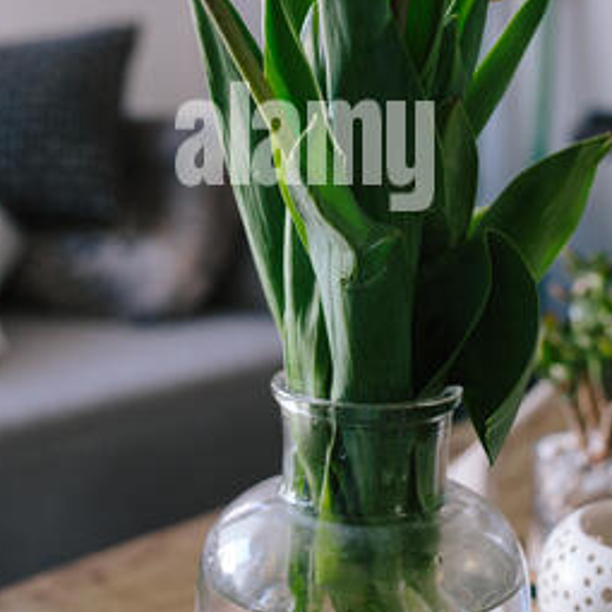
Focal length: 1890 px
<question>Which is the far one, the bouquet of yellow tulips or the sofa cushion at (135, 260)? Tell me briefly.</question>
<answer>the sofa cushion</answer>
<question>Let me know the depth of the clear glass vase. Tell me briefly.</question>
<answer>The depth is 80.0 cm.</answer>
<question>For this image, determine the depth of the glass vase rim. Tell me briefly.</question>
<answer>I'd say 79.5 cm.</answer>
